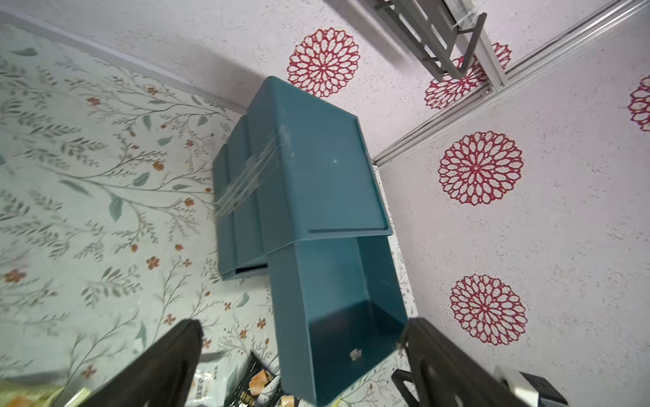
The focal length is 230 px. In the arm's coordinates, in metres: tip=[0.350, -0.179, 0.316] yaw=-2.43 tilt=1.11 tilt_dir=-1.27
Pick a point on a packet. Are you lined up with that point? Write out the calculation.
Packet: pixel (258, 376)
Spot straight below the gripper: (167, 332)
Offset right in the picture ≈ 0.140 m
Offset up in the picture ≈ -0.058 m
Picture right, in the arm's axes = (cos(yaw), sin(yaw)) = (cos(-2.43), sin(-2.43)) = (-0.757, -0.653)
Picture up, in the arm's axes = (-sin(yaw), cos(yaw)) = (0.653, -0.757)
Move = offset right * picture right + offset up * picture up = 0.140 * (-0.757, -0.653) + (-0.058) * (0.653, -0.757) = (-0.144, -0.048) m
Goal = tip + move = (0.350, -0.179) + (-0.144, -0.048) = (0.206, -0.227) m
Length of the move = sqrt((-0.144)^2 + (-0.048)^2) = 0.152 m
Lined up (within 0.02 m)? 0.152 >= 0.02, so no
